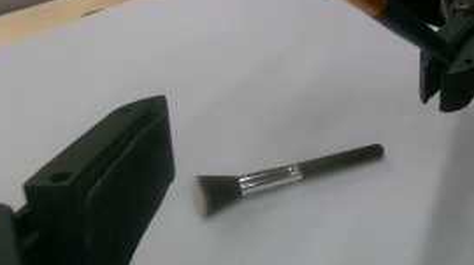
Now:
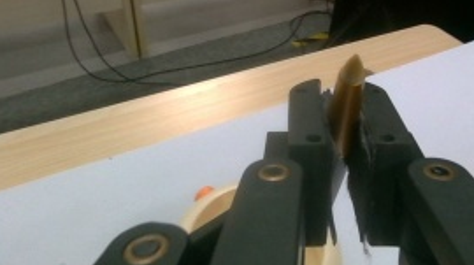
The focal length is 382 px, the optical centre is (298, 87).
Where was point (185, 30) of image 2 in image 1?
out of view
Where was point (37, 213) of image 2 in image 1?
out of view
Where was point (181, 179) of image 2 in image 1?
out of view
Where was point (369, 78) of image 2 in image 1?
[100, 11]
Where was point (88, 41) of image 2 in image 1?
out of view
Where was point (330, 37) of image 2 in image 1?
hidden
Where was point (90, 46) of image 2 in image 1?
out of view
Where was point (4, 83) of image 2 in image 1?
out of view
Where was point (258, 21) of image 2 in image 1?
hidden
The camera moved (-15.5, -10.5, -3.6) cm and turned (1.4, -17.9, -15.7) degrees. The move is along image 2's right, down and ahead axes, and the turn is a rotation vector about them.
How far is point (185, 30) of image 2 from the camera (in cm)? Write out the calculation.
Same point in image 1: out of view, so can't triangulate
Estimated depth ≈ 173.9 cm
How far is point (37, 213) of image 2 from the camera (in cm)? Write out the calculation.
Same point in image 1: out of view, so can't triangulate
Estimated depth ≈ 31.1 cm
